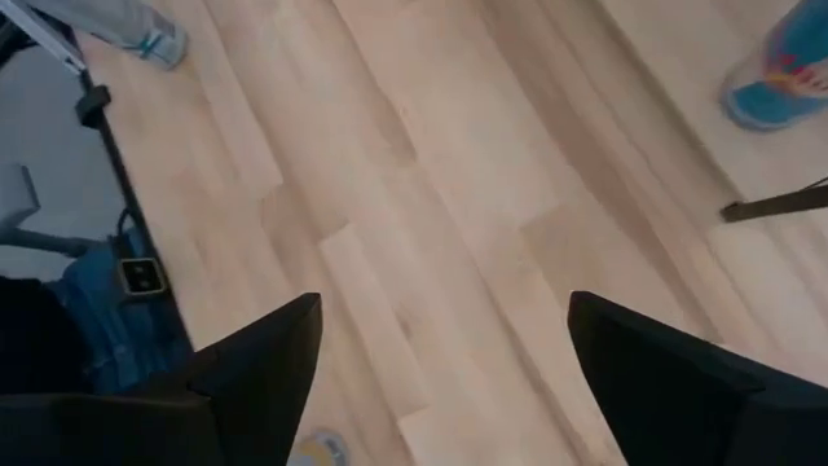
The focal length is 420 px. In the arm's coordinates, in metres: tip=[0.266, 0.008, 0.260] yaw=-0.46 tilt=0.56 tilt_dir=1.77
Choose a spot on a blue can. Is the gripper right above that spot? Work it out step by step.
Blue can: at (774, 92)
Spot straight below the gripper: (535, 279)
Offset right in the image ≈ 0.136 m
Offset up in the image ≈ 0.106 m
Image right, in the arm's axes = (cos(yaw), sin(yaw)) = (cos(-0.46), sin(-0.46)) = (0.896, -0.444)
Image up, in the arm's axes = (-sin(yaw), cos(yaw)) = (0.444, 0.896)
Move = offset right · image right + offset up · image up = 0.136 · (0.896, -0.444) + 0.106 · (0.444, 0.896) = (0.169, 0.035) m
Goal = tip + move = (0.266, 0.008) + (0.169, 0.035) = (0.435, 0.043) m
Length of the move = √(0.169² + 0.035²) = 0.173 m
Lined up (within 0.02 m)? 0.173 ≥ 0.02, so no
